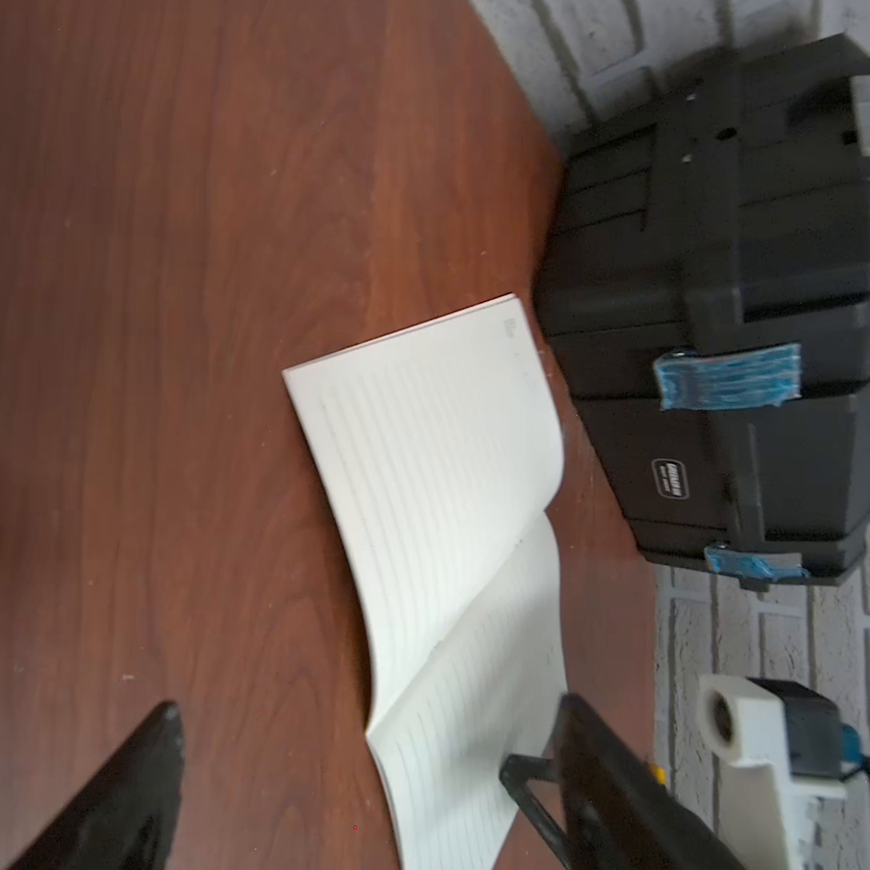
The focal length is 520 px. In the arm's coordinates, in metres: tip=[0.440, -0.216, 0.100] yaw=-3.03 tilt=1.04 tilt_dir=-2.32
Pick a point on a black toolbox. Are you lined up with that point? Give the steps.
Black toolbox: at (770, 302)
Going straight down, the gripper lands at: (155, 644)
Gap right in the image ≈ 0.254 m
Gap up in the image ≈ 0.127 m
Image right, in the arm's axes = (cos(yaw), sin(yaw)) = (cos(-3.03), sin(-3.03)) = (-0.994, -0.111)
Image up, in the arm's axes = (-sin(yaw), cos(yaw)) = (0.111, -0.994)
Move = gap right · image right + gap up · image up = 0.254 · (-0.994, -0.111) + 0.127 · (0.111, -0.994) = (-0.238, -0.154) m
Goal = tip + move = (0.440, -0.216) + (-0.238, -0.154) = (0.202, -0.370) m
Distance to move = √((-0.238)² + (-0.154)²) = 0.283 m
Lined up (within 0.02 m)? 0.283 ≥ 0.02, so no
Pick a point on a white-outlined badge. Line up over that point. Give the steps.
White-outlined badge: at (670, 476)
Going straight down, the gripper lands at: (155, 644)
Gap right in the image ≈ 0.403 m
Gap up in the image ≈ 0.045 m
Image right, in the arm's axes = (cos(yaw), sin(yaw)) = (cos(-3.03), sin(-3.03)) = (-0.994, -0.111)
Image up, in the arm's axes = (-sin(yaw), cos(yaw)) = (0.111, -0.994)
Move = gap right · image right + gap up · image up = 0.403 · (-0.994, -0.111) + 0.045 · (0.111, -0.994) = (-0.396, -0.089) m
Goal = tip + move = (0.440, -0.216) + (-0.396, -0.089) = (0.044, -0.305) m
Distance to move = √((-0.396)² + (-0.089)²) = 0.406 m
Lined up before moving (within 0.02 m)? 0.406 ≥ 0.02, so no
